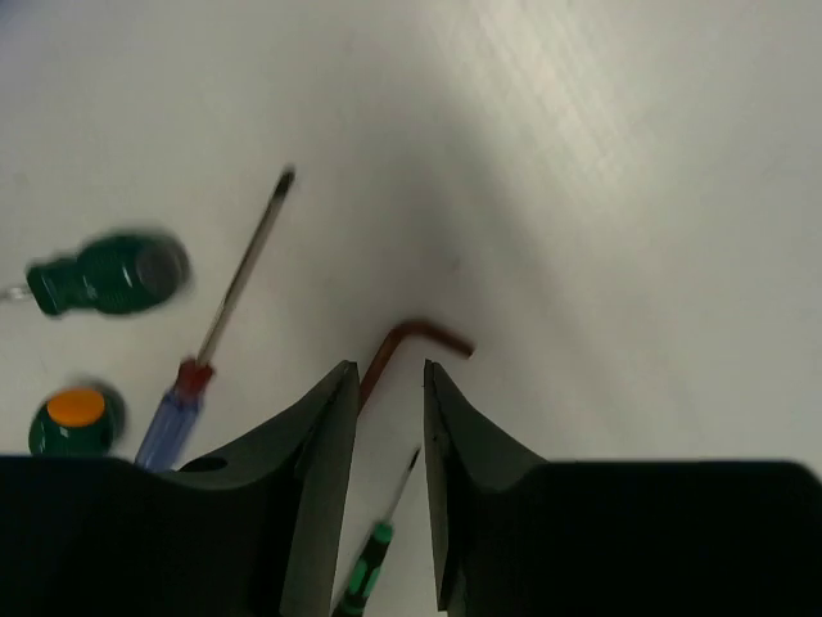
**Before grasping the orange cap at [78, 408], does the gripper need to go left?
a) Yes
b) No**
a

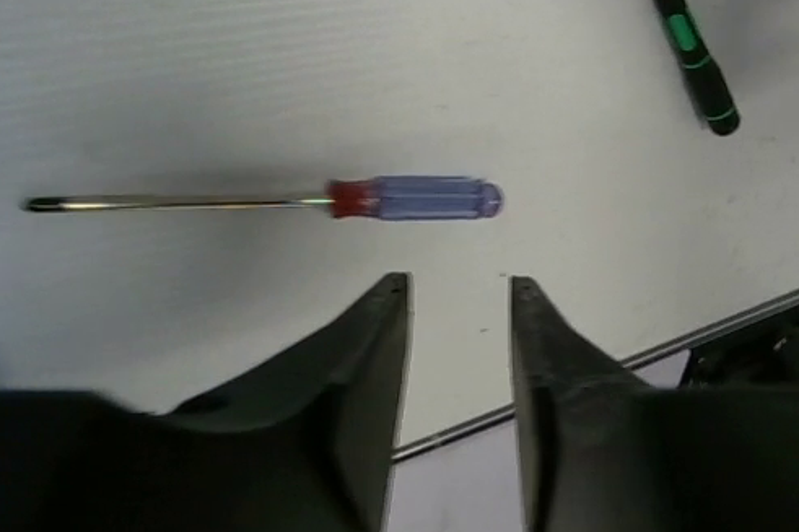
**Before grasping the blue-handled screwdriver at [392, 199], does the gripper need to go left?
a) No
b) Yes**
b

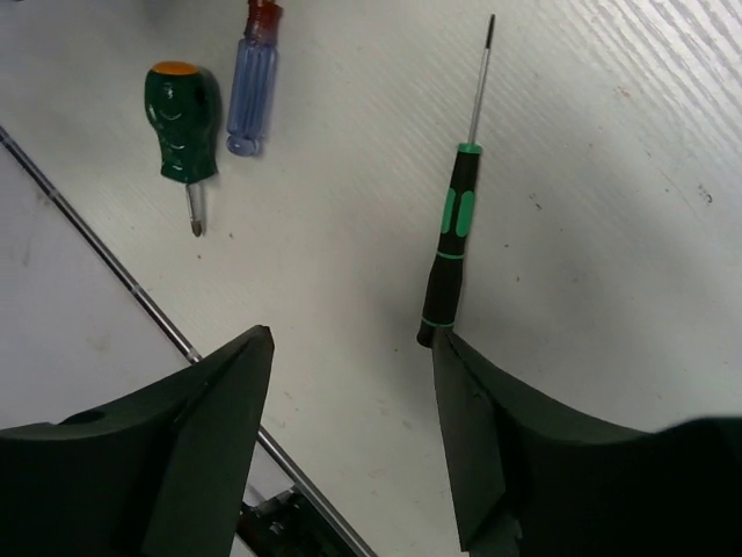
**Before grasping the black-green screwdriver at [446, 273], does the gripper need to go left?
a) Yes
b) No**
b

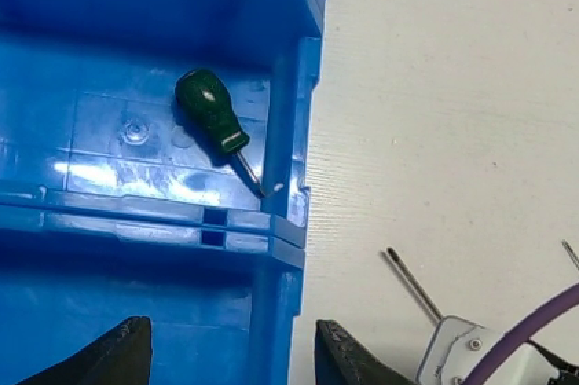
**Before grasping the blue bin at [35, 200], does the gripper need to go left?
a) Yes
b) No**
a

